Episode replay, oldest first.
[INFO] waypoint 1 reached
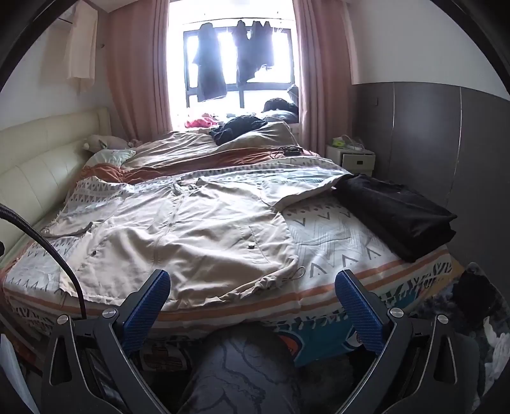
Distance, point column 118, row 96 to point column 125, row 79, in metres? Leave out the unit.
0.16

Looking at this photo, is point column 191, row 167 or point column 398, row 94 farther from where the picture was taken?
point column 398, row 94

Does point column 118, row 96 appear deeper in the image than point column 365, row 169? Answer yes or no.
no

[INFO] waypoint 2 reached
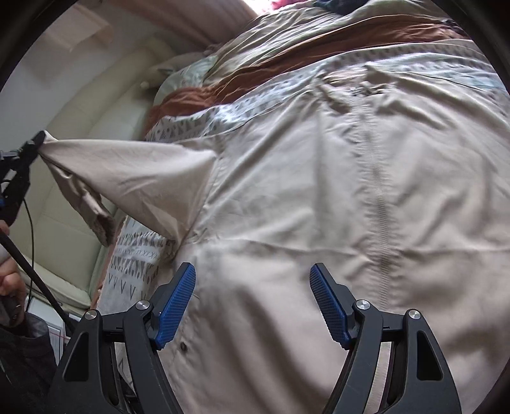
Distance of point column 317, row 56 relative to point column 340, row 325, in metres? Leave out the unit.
0.46

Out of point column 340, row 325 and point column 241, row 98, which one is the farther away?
point column 241, row 98

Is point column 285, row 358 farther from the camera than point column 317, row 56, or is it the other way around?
point column 317, row 56

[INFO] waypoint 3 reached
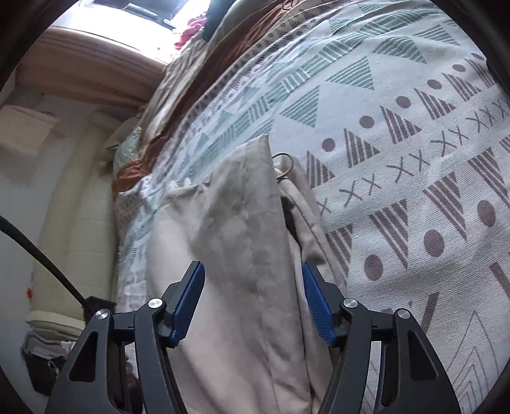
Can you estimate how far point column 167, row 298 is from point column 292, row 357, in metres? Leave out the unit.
0.10

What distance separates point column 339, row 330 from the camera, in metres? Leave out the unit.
0.06

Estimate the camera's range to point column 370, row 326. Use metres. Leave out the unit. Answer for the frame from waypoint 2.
0.06

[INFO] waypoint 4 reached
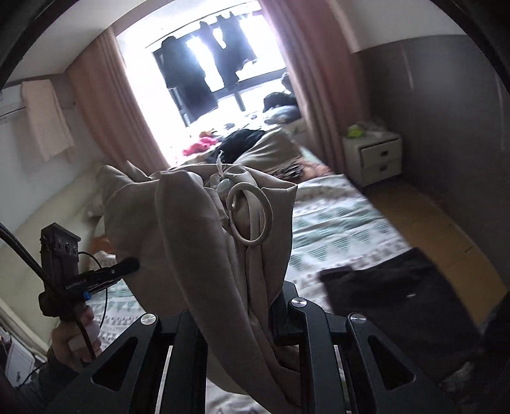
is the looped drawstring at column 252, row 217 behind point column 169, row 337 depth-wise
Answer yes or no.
yes

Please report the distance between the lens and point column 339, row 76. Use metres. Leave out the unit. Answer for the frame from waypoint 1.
1.51

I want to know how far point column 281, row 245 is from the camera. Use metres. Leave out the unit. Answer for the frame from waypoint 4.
0.10

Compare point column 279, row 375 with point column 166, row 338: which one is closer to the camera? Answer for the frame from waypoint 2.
point column 166, row 338

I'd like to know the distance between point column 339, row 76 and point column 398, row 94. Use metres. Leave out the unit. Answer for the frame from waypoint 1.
0.63

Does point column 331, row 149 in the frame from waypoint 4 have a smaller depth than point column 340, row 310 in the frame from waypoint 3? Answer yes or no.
no

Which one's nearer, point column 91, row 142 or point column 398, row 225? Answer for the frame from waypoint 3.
point column 398, row 225

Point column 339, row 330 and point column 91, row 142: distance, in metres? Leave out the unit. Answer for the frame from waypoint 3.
1.73

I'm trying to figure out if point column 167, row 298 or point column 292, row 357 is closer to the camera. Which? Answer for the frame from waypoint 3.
point column 167, row 298

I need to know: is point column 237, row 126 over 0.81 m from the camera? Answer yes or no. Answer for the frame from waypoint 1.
yes

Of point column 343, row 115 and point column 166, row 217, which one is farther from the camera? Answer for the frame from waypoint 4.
point column 343, row 115

